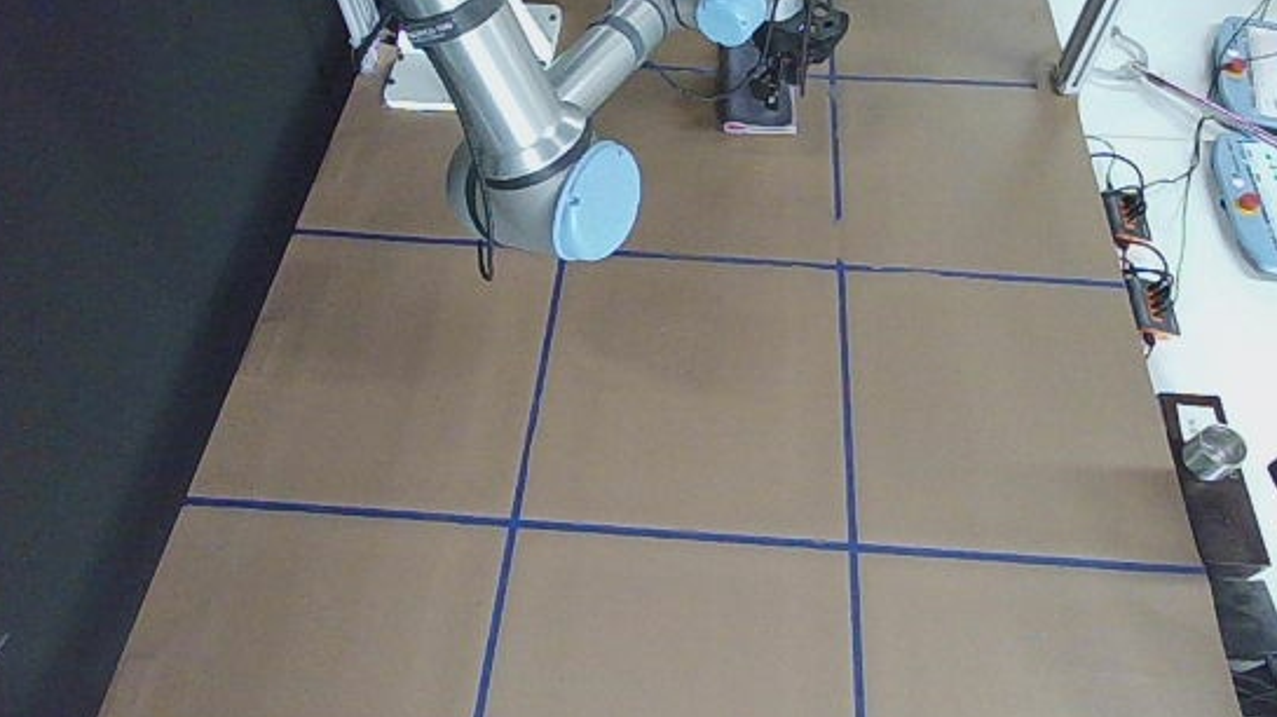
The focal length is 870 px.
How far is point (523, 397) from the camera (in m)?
1.118
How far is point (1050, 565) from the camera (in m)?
0.991
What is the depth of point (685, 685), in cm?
92.0
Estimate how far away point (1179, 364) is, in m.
1.263
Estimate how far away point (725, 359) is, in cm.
114.8
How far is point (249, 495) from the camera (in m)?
1.039
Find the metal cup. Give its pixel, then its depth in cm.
(1212, 453), 107.8 cm
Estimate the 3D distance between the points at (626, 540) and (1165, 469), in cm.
66.2
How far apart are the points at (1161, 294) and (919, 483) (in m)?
0.529
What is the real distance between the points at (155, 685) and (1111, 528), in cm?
107.8
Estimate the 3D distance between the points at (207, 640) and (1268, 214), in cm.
160.9
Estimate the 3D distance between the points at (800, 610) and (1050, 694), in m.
0.272
